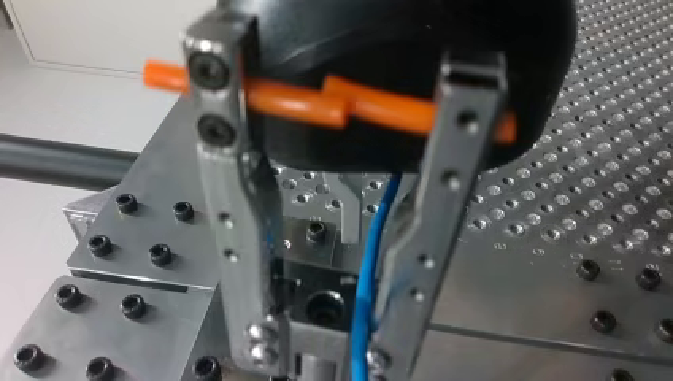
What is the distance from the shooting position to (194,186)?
0.28 m

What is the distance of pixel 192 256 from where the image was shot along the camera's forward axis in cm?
24.0

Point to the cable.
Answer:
[364,294]

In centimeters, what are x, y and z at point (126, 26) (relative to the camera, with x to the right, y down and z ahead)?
(-65.6, -53.5, 148.3)

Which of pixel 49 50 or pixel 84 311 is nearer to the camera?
pixel 84 311

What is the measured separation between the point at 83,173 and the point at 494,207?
0.27 m

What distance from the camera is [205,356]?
0.19 meters

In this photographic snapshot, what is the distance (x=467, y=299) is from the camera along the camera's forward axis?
23.3 centimetres

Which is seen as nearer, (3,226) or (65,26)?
(3,226)

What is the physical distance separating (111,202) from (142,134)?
4.175 feet

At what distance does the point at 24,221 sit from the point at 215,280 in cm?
119.8

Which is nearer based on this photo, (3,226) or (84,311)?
(84,311)

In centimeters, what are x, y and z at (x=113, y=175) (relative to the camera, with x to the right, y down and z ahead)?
(-15.2, -1.7, 32.5)

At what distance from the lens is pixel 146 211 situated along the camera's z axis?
25.9 centimetres

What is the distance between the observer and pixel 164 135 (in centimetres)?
30.6

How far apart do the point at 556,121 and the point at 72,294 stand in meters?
0.32

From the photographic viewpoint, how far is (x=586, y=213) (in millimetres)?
282

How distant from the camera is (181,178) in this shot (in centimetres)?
28.0
